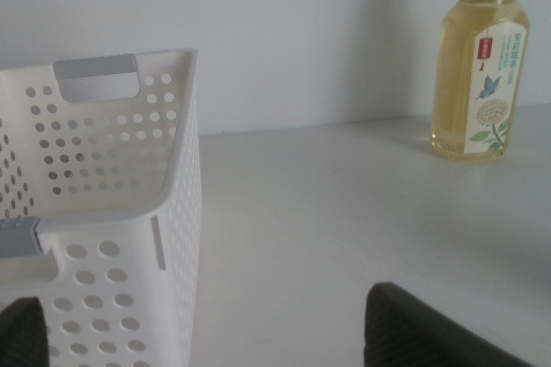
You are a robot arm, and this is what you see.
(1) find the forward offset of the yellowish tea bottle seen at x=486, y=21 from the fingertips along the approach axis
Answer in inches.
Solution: 14.1
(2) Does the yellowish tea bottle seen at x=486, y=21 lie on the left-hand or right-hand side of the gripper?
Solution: right
